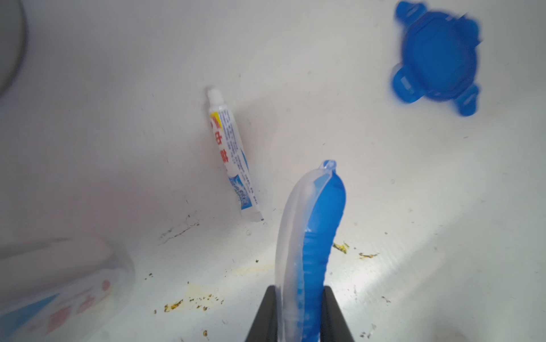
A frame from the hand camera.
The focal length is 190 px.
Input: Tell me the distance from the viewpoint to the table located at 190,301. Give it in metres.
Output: 0.153 metres
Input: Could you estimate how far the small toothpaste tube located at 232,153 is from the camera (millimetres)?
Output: 160 millimetres
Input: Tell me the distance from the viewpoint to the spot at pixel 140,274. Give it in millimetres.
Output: 148 millimetres
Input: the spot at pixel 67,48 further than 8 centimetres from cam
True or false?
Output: True
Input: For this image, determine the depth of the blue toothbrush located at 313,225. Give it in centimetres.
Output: 8.6 centimetres
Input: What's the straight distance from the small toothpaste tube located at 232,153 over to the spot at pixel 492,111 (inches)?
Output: 10.9 inches
